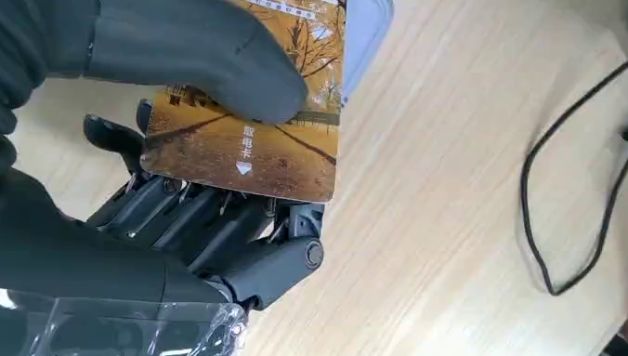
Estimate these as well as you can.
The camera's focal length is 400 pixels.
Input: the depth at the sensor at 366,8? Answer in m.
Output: 0.183 m
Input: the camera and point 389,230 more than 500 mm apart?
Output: no
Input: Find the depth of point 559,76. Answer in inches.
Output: 11.2 in
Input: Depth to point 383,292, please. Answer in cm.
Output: 29.1 cm
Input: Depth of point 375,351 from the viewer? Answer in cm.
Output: 31.1 cm
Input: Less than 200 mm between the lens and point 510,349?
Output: no
